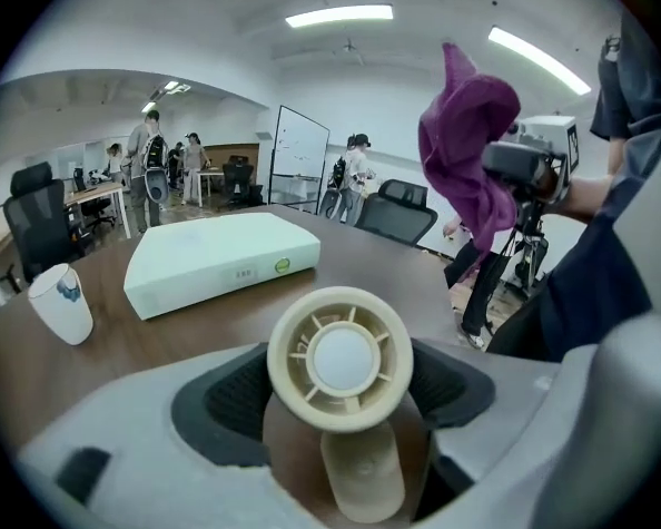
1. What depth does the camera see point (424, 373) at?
The camera is 0.064 meters from point (424, 373).
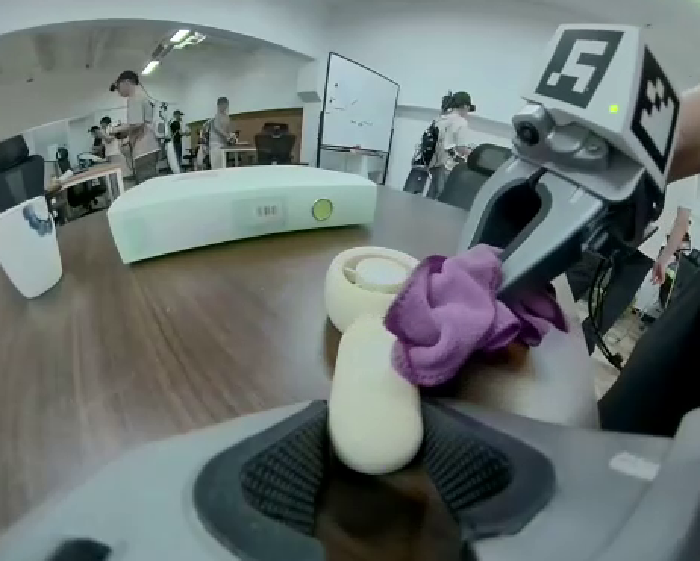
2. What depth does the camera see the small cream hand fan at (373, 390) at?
The camera is 0.090 meters from the small cream hand fan at (373, 390).
